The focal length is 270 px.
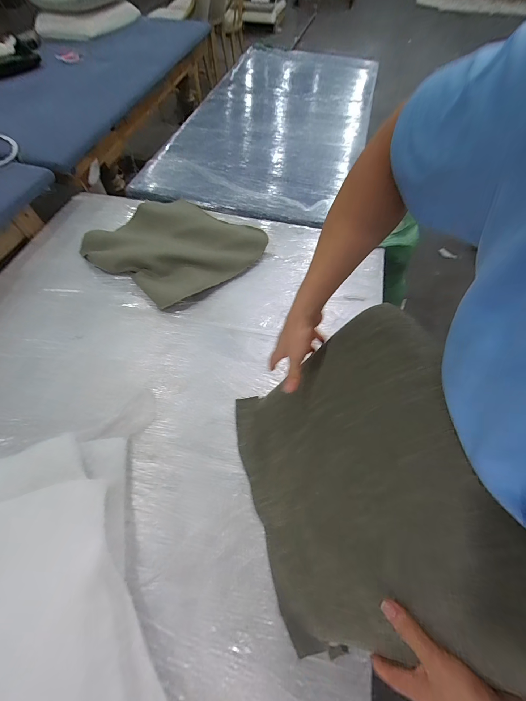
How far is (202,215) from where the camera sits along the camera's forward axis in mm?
971

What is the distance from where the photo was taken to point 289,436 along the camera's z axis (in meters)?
0.538

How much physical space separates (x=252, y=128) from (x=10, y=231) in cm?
110.3

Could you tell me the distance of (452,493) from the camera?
303mm

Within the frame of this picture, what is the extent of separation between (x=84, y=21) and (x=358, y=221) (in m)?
2.530

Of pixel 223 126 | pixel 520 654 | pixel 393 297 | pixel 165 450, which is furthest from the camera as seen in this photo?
pixel 223 126

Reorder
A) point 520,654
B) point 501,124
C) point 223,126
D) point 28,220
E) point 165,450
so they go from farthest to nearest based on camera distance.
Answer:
point 223,126
point 28,220
point 165,450
point 520,654
point 501,124

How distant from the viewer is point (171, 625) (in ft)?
1.588

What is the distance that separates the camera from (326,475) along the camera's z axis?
0.455 meters

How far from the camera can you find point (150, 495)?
0.583m

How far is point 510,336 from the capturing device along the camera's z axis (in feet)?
0.705

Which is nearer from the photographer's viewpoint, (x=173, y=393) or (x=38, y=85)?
(x=173, y=393)

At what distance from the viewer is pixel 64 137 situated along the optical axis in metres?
1.560

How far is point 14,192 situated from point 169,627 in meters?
1.268

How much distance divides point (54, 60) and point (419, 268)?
216.1 cm

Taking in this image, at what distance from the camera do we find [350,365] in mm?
428

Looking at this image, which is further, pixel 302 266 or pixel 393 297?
pixel 393 297

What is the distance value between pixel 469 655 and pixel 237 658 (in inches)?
14.94

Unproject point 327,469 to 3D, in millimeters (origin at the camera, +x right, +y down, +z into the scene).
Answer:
(106, 197, 454)

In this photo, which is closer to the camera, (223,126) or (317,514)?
(317,514)

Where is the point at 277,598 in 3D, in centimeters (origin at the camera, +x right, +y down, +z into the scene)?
(2.6, 45.4, 50.3)

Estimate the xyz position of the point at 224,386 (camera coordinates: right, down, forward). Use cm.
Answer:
(-9.7, 9.1, 69.9)

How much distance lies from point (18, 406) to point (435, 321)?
5.757 feet
